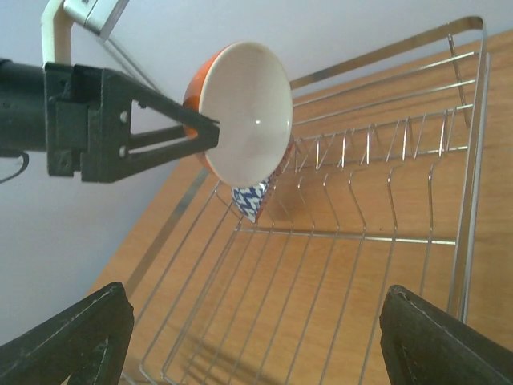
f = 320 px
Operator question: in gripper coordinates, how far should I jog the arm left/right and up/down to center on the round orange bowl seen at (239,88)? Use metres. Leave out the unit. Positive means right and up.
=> [-0.015, 0.034]
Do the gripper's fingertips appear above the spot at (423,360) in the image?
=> yes
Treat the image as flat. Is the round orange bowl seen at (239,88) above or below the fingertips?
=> above
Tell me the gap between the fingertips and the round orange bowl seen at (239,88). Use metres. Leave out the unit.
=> 0.201
